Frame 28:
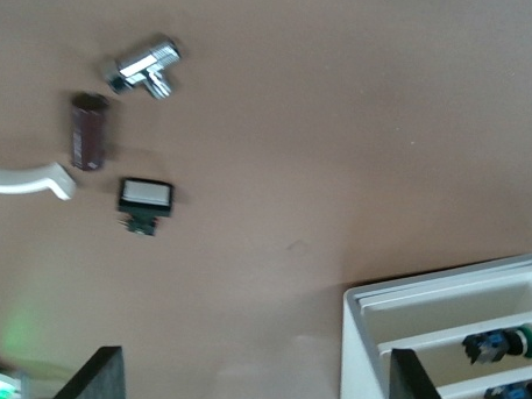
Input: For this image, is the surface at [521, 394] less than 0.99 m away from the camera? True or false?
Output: true
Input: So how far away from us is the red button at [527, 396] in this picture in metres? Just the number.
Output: 0.472
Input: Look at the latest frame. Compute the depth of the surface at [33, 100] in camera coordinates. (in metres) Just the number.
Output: 0.376
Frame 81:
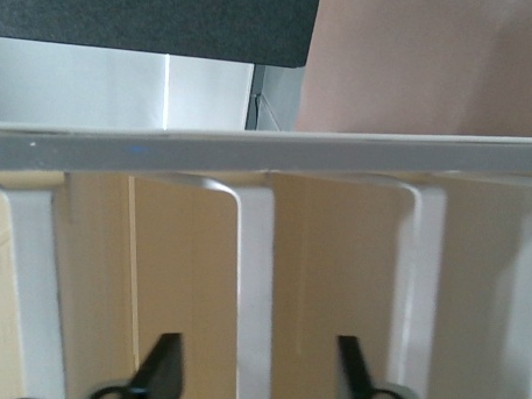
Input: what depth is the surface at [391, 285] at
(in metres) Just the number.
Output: 0.184
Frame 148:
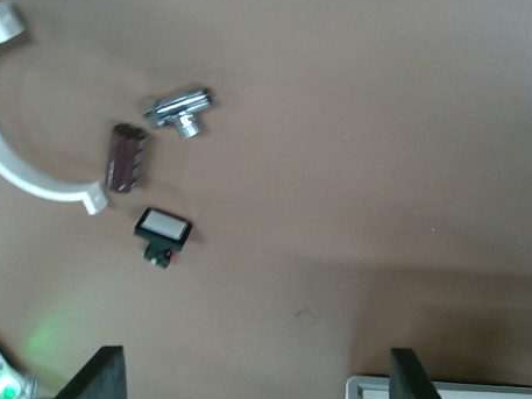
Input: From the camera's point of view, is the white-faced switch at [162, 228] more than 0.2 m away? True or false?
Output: true
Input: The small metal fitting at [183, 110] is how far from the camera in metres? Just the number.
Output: 0.393
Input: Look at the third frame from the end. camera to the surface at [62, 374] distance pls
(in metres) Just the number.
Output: 0.635
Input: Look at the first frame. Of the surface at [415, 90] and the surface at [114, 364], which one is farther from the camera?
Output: surface at [415, 90]
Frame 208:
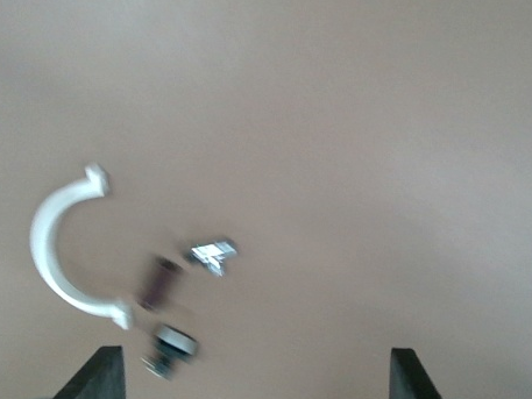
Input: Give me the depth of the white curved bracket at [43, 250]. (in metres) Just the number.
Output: 0.558
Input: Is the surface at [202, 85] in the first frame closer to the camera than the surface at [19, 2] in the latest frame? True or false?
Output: true
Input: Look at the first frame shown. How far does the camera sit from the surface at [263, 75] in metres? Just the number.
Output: 0.385
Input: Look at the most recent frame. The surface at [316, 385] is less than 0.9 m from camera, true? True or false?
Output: true
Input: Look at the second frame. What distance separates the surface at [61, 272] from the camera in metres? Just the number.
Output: 0.143
